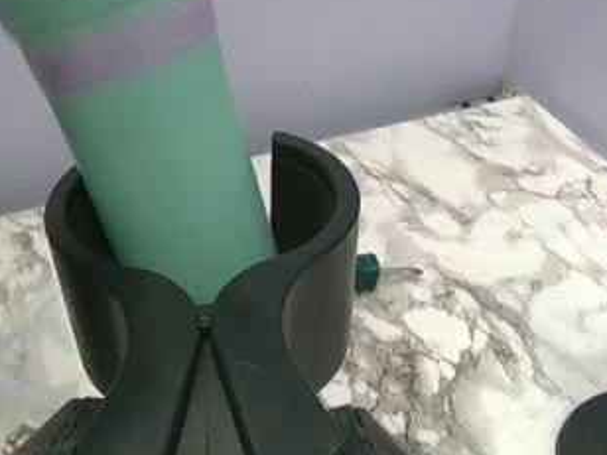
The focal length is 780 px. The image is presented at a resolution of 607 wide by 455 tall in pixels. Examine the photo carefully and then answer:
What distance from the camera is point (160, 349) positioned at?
124mm

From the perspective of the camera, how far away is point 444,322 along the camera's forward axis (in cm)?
58.1

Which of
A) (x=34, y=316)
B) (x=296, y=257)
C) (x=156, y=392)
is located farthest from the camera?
(x=34, y=316)

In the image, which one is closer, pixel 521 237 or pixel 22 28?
pixel 22 28

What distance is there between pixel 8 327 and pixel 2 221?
13.7 centimetres

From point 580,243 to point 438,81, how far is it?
272 millimetres

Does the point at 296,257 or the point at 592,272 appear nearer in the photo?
the point at 296,257

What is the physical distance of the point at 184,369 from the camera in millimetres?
120

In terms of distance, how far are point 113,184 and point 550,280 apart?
0.529m

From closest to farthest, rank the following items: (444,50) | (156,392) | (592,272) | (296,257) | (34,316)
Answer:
1. (156,392)
2. (296,257)
3. (34,316)
4. (592,272)
5. (444,50)

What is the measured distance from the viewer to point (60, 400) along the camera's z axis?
49.4 cm

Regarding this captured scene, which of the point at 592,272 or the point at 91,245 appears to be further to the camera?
the point at 592,272

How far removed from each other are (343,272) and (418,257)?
0.491m

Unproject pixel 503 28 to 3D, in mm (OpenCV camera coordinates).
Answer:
(206, -204, 846)

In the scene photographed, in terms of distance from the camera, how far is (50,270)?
625 millimetres

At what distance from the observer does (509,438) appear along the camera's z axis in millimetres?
501

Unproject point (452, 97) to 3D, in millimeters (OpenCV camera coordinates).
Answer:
(160, -139, 873)

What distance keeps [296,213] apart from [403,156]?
0.584 metres

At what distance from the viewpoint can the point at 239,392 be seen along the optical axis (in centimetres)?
11.6

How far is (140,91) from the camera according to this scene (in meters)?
0.133

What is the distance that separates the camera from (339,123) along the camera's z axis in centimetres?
83.0

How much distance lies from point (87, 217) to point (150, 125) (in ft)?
0.112

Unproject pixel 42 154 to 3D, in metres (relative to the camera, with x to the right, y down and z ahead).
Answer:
(-0.242, -0.067, 0.715)
